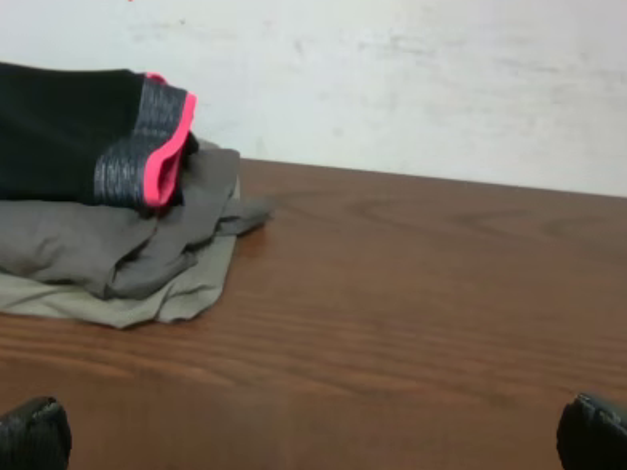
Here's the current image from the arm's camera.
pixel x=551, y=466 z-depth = 11.5 in
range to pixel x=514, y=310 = 16.4 in
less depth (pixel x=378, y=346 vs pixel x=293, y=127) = pixel x=378, y=346
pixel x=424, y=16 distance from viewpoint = 21.3 in
